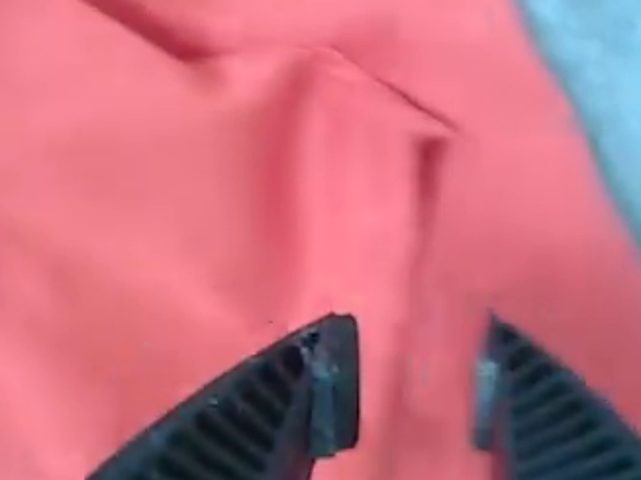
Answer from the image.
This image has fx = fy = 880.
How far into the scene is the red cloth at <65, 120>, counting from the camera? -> 18.2 cm.
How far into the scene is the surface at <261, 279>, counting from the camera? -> 19.2 cm.
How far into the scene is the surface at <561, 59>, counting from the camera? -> 18.3 cm.
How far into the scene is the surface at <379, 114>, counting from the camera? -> 18.4 cm.
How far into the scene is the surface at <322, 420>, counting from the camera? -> 12.1 cm.
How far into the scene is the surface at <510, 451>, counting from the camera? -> 10.1 cm.
